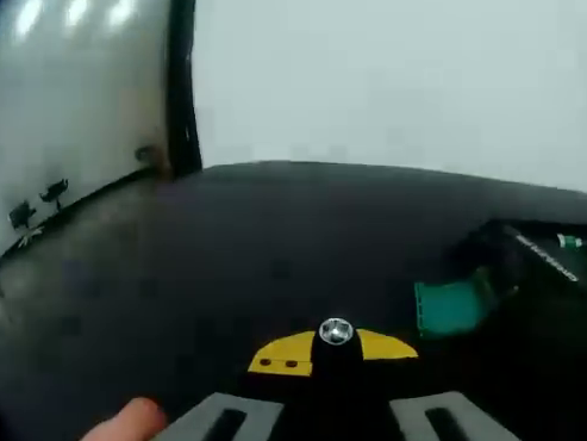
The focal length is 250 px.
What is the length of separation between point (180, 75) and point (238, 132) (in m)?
0.20

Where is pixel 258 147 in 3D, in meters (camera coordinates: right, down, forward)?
(-0.074, -0.149, 0.502)

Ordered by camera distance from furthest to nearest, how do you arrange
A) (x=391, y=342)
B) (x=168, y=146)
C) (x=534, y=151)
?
(x=168, y=146) > (x=534, y=151) > (x=391, y=342)

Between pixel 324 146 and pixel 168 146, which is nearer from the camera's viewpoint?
pixel 324 146

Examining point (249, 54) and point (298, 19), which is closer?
point (298, 19)

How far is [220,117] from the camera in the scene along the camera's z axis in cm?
50.0

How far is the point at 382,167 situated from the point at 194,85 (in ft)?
1.46

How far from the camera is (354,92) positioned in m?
0.39

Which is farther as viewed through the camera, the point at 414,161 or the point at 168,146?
the point at 168,146

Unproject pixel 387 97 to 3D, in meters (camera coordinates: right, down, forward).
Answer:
(0.153, -0.212, 0.372)

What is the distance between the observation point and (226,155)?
538 mm

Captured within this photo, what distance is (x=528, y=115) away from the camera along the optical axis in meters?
0.27

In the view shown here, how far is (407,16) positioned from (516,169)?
1.128 ft

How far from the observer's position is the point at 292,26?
1.197 feet

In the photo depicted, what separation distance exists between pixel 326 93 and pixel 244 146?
20.4 cm

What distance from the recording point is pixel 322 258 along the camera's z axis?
0.563 feet

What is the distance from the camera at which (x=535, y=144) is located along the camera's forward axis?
287 mm

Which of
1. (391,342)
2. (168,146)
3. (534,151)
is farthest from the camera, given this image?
(168,146)

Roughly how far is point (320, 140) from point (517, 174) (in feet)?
1.28

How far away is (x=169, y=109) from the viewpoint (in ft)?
1.59

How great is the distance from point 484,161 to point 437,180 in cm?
15.4

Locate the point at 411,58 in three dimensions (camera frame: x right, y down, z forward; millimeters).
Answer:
(184, -272, 323)

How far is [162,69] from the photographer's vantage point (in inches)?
17.12
